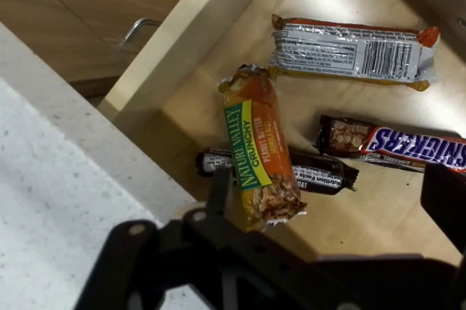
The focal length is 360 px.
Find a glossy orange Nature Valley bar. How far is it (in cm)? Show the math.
Location: (371, 54)
Opposite edges: (275, 47), (433, 59)
Span in pixels = sqrt((433 - 275)^2 + (59 - 47)^2) = 158 px
Actual span ≈ 11.4 cm
Depth = focal length * actual span / span in pixels = 360 * 11.4 / 158 = 26.0 cm
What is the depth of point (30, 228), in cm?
17.1
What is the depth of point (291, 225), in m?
0.319
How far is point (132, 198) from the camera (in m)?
0.161
